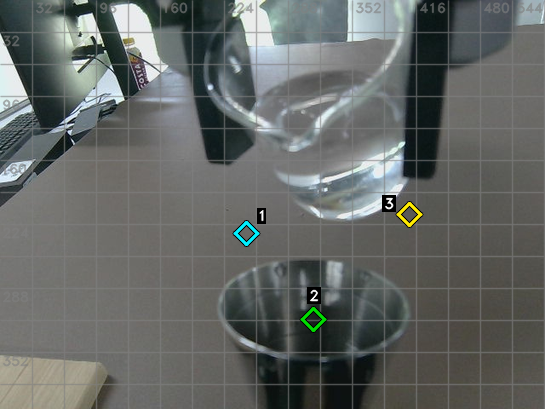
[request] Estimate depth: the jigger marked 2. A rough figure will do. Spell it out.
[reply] Five inches
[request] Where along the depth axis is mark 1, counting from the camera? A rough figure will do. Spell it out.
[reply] Eighteen inches
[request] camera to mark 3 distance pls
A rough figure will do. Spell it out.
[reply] Seventeen inches
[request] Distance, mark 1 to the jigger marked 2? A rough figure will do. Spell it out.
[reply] Thirteen inches
